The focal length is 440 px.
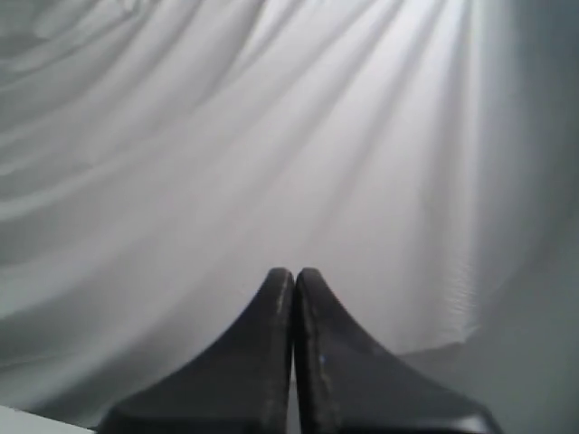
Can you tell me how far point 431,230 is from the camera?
2.843ft

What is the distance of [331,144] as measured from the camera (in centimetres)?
91.0

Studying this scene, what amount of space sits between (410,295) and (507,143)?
0.341 m

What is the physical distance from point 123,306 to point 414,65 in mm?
801

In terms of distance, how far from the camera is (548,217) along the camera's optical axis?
81.8 centimetres

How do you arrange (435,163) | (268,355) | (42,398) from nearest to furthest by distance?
(268,355)
(435,163)
(42,398)

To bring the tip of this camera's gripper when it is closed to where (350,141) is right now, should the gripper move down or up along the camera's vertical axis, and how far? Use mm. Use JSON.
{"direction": "up", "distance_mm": 152}

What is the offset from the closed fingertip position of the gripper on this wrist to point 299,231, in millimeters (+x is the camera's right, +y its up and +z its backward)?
(21, -32, -813)

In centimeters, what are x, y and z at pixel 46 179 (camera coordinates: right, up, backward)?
(-52.4, 4.4, -97.3)

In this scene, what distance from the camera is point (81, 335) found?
3.311 feet

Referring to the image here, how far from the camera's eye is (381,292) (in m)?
0.900

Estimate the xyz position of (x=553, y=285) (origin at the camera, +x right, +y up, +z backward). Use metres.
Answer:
(0.469, -0.152, -0.799)

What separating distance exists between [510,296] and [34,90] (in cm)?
104.1

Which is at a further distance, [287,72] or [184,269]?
[184,269]

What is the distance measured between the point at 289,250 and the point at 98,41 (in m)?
0.595

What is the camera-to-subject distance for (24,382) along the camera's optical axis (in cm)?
101.8

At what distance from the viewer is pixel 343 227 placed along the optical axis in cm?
91.0

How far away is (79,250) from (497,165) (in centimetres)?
87.9

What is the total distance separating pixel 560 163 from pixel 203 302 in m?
0.759

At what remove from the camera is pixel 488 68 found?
850mm

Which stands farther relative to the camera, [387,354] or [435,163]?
[435,163]

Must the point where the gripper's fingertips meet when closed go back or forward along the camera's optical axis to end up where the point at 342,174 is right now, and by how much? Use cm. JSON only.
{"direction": "forward", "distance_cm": 79.0}

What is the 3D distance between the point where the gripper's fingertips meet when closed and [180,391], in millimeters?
63

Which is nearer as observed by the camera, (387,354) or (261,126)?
(387,354)

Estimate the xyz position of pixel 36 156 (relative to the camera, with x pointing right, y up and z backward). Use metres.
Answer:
(-0.544, 0.092, -0.971)

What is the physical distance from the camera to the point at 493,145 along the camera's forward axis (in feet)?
2.762

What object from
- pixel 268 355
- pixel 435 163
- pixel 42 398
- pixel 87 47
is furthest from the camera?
pixel 42 398
